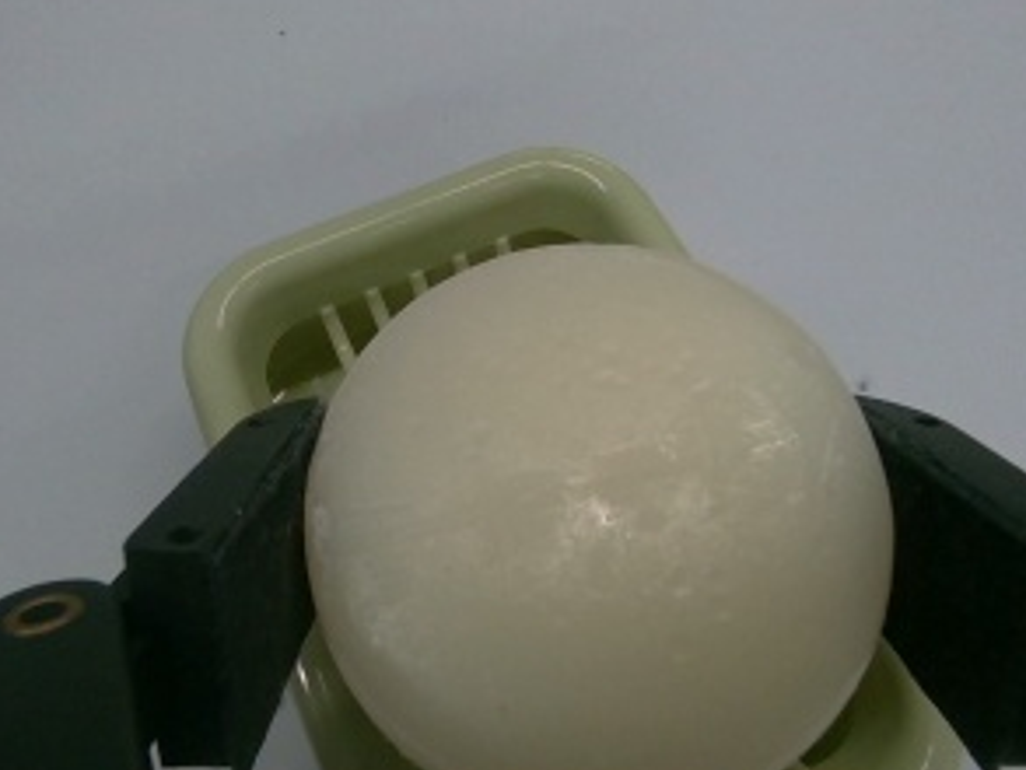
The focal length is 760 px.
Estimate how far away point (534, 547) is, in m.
0.07
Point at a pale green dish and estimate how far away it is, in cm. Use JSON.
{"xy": [295, 306], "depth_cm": 13.2}
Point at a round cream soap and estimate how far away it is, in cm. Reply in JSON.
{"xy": [600, 505], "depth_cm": 7.0}
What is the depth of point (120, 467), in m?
0.15
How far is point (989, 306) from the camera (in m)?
0.16
